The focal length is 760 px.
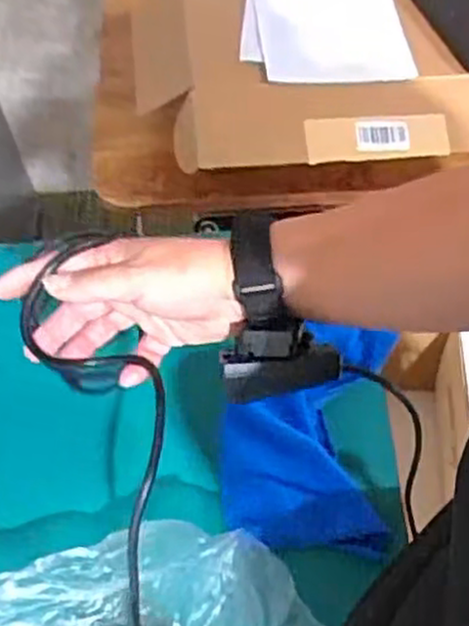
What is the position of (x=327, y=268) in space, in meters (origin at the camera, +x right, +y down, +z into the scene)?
(0.055, -0.025, 0.440)

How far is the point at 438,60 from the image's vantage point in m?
0.799

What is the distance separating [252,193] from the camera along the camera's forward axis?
0.842 metres

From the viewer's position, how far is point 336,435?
593mm

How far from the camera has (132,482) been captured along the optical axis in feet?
1.987

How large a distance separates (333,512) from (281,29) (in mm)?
497

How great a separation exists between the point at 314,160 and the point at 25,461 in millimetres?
388

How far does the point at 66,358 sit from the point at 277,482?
0.582 ft

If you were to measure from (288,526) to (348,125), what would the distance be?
1.362 feet

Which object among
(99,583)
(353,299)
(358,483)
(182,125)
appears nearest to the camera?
(353,299)

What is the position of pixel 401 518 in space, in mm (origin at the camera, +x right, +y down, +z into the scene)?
(128, 158, 561)

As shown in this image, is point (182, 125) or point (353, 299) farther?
point (182, 125)

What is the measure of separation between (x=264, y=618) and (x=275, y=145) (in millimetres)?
461

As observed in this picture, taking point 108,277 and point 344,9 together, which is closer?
point 108,277

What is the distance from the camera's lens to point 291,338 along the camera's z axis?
452 mm

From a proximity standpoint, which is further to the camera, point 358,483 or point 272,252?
point 358,483

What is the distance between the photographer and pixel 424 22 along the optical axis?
840mm

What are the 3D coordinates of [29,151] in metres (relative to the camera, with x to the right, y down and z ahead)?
(-0.414, -0.327, 1.764)

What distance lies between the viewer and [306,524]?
0.561 metres

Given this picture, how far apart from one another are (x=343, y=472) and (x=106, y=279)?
242mm

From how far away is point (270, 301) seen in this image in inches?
18.15

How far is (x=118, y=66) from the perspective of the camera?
0.945 metres

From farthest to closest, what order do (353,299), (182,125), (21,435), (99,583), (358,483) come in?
(182,125) → (21,435) → (358,483) → (99,583) → (353,299)
